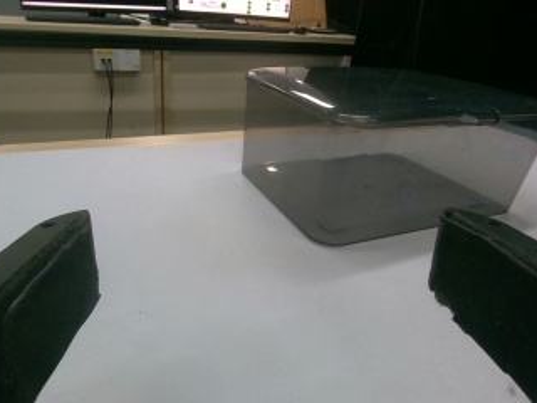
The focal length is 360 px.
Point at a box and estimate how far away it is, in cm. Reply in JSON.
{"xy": [390, 151], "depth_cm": 24.1}
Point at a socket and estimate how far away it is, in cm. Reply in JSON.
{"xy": [113, 57], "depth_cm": 133.2}
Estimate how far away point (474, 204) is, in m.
0.310
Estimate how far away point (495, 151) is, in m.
0.283
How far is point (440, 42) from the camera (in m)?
1.275
